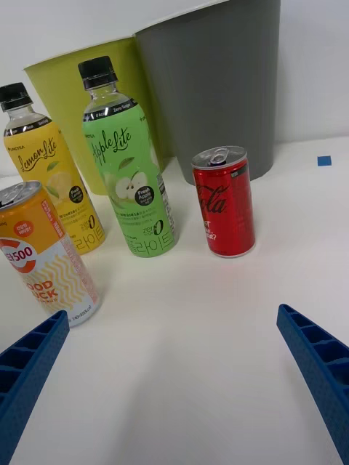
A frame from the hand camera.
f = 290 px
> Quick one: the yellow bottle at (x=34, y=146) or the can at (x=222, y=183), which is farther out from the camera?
yellow bottle
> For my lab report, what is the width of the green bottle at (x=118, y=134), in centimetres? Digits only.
5.9
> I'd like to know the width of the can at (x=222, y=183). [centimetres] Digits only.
5.0
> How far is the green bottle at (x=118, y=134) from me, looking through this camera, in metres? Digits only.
0.261
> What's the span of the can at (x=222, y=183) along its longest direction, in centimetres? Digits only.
11.2
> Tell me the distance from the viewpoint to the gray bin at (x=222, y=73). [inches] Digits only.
13.8
